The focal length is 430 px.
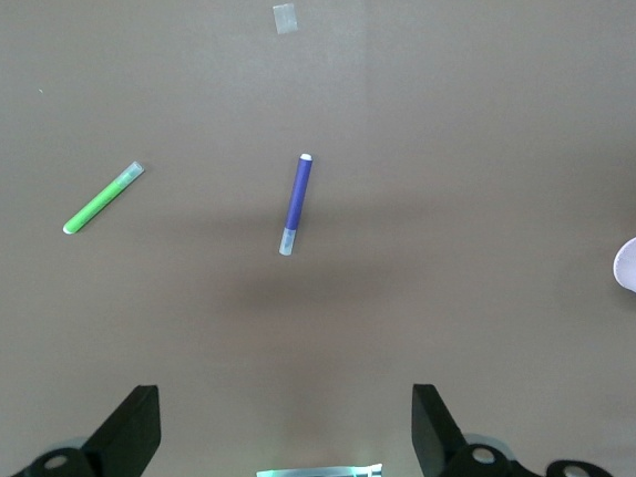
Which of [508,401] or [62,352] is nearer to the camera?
[62,352]

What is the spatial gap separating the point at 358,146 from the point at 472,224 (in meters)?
0.18

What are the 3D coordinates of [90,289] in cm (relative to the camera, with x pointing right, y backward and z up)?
(-30.6, -57.1, -6.8)

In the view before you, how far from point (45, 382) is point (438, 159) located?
0.62 meters

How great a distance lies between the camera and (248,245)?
0.56 m

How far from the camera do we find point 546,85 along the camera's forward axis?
0.52m

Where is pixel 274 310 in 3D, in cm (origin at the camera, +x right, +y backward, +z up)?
(-6.0, -58.8, -9.8)

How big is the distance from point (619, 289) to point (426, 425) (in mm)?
605

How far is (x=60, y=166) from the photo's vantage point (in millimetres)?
525

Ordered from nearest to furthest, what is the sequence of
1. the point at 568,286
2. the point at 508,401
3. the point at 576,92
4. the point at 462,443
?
the point at 462,443
the point at 576,92
the point at 568,286
the point at 508,401

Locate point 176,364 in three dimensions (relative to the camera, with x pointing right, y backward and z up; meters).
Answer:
(-0.200, -0.607, -0.179)

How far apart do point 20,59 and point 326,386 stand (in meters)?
0.57

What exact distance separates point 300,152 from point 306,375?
0.32m

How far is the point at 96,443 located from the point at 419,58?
0.51 m

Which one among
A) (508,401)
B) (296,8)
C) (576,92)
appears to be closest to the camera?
(296,8)

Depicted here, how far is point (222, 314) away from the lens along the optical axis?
58.7cm

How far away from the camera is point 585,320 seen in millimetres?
609

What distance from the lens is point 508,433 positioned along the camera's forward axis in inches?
25.97

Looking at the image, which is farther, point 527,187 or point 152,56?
point 527,187

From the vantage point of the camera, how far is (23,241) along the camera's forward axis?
55.0cm

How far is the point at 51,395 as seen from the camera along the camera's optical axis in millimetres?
615

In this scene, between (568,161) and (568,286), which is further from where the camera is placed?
(568,286)

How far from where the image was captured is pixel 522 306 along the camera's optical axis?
599mm
